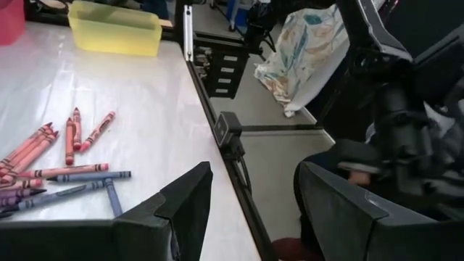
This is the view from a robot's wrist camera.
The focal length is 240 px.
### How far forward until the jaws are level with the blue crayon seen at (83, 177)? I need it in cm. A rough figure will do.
15

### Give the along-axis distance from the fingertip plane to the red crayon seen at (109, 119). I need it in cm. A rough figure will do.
26

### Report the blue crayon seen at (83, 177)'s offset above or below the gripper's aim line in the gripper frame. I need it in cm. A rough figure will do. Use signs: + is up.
-9

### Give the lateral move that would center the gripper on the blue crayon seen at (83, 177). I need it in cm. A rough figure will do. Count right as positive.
-20

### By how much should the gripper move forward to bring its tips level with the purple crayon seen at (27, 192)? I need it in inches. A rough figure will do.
5

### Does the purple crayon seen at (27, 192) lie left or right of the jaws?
left

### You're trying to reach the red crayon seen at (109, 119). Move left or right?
left

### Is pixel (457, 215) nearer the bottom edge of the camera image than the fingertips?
yes

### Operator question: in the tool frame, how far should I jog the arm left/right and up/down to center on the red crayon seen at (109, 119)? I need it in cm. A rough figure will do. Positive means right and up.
(-21, -5)

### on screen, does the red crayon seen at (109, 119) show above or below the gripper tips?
above

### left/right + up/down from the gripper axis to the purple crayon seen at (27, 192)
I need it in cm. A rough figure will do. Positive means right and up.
(-23, -9)

